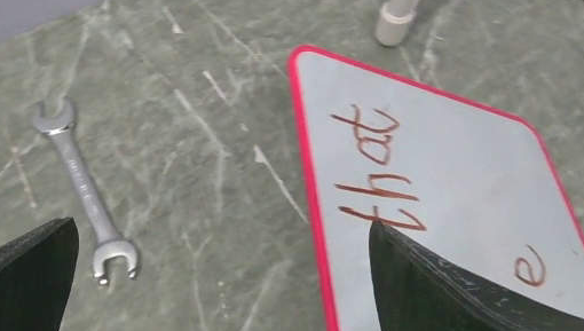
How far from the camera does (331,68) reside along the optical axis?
39.3 cm

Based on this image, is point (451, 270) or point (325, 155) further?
point (325, 155)

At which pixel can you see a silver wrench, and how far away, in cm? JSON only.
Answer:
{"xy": [85, 188], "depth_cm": 47.6}

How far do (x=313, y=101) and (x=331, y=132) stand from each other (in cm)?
2.7

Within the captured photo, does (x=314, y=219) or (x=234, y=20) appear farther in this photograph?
(x=234, y=20)

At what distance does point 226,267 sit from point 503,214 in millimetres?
242

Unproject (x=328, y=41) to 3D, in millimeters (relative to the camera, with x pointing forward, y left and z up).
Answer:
(585, -41, 144)

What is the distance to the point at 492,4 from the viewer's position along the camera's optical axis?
2.060ft

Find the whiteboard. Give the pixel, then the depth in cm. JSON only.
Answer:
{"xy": [468, 148], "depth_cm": 44.1}

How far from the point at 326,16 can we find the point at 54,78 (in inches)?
12.83

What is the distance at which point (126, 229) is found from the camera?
1.525 feet

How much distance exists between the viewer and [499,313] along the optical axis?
0.090 m

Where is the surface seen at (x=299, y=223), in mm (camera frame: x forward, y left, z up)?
(482, -6, -57)

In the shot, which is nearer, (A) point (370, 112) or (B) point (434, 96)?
(A) point (370, 112)

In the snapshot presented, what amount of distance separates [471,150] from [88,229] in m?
0.358

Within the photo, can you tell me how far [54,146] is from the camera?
49.5cm

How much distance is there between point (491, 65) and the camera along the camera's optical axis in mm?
584

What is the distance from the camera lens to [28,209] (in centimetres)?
46.5

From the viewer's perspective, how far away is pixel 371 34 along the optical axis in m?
0.594
